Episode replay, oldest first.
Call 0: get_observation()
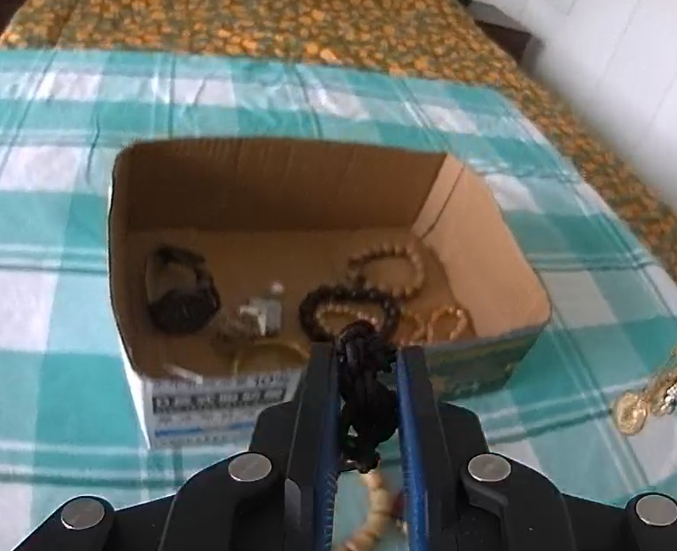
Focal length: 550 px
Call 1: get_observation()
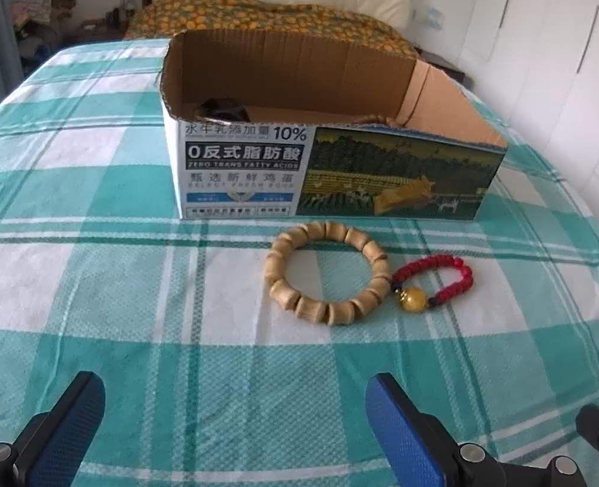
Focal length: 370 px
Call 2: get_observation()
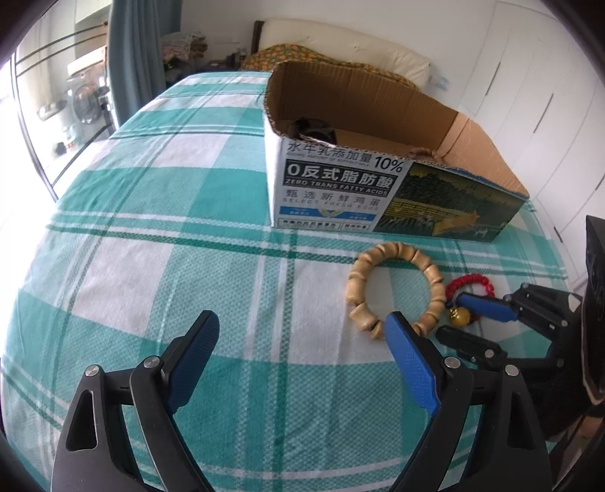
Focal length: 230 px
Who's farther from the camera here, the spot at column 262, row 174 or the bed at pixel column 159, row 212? The spot at column 262, row 174
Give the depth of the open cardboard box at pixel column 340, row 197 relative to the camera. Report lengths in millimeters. Around 161mm
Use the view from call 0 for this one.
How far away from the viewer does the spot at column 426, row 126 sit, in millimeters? Around 717mm
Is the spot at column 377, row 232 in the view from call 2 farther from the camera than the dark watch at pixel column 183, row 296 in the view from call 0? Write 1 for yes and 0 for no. 0
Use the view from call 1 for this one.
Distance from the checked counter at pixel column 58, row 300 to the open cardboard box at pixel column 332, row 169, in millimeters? Around 201mm
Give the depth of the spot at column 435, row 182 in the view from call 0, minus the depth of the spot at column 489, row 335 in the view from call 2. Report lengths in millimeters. 346mm
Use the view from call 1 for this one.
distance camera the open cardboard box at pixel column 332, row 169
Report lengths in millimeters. Around 256mm
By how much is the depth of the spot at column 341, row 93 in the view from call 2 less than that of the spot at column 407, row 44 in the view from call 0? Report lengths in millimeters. 1515mm
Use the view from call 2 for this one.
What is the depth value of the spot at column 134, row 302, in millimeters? Around 129mm
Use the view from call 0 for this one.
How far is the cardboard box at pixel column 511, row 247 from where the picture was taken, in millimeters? Around 420mm
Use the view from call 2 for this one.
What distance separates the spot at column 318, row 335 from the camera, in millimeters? Around 141mm
